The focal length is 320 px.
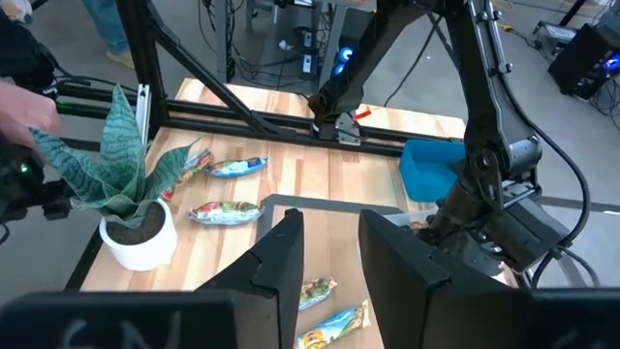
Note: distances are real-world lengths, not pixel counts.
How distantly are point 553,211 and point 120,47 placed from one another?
2.961m

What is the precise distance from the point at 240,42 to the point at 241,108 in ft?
6.098

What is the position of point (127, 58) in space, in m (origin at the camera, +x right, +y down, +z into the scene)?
(-1.226, -0.769, 2.121)

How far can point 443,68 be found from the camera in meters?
2.862

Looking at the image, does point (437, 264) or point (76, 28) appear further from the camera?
point (76, 28)

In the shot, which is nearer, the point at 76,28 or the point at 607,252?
the point at 607,252

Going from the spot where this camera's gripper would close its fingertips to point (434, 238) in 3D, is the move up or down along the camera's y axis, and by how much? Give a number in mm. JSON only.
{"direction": "down", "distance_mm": 81}

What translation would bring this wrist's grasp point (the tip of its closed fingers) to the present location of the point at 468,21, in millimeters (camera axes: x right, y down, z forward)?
(170, -188, 243)

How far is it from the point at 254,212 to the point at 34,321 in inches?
21.03

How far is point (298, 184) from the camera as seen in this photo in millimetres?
644

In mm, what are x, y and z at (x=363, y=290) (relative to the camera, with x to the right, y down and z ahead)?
(92, 195, 521)

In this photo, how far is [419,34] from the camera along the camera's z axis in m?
3.263

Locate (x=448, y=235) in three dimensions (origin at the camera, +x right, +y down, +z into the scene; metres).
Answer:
(0.198, 0.089, 0.446)

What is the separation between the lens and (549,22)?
3786 mm

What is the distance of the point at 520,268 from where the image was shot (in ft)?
1.152

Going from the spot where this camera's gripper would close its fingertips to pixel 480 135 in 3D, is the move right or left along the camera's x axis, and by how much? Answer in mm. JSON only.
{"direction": "right", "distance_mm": 188}

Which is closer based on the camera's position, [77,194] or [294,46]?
[77,194]

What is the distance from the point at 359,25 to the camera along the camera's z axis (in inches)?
77.51

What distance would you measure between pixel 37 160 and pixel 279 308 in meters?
0.444

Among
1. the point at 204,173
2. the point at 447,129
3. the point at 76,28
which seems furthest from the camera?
the point at 76,28

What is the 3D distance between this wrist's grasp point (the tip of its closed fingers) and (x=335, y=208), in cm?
51.6

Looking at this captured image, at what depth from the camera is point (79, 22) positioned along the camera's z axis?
7.822 feet

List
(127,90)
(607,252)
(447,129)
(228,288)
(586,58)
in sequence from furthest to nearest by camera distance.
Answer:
(586,58) > (607,252) > (447,129) > (127,90) > (228,288)

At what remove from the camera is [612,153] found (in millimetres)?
2417

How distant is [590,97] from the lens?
2912mm

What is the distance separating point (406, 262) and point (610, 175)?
3041 mm

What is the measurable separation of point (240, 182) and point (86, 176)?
0.936 ft
